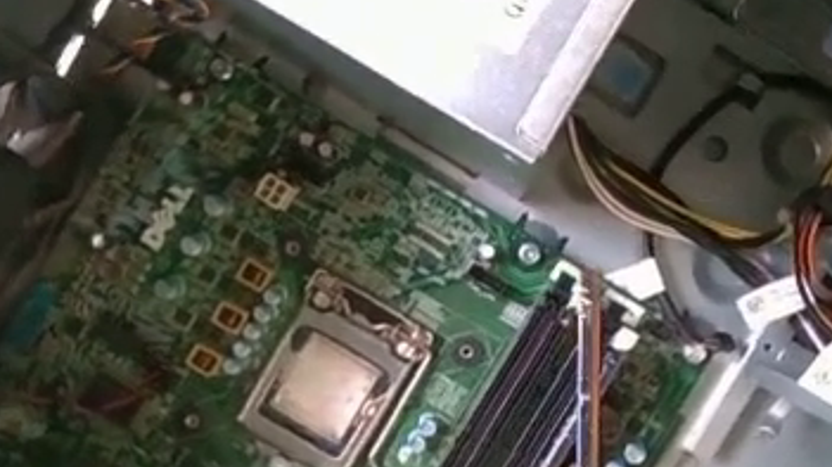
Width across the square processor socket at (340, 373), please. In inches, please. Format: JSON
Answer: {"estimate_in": 1.9}
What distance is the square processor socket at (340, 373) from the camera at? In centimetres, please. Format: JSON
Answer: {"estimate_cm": 34.6}
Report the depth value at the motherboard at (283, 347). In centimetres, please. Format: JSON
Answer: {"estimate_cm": 34.5}
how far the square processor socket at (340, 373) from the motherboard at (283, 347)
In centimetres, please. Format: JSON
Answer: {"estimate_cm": 2.3}
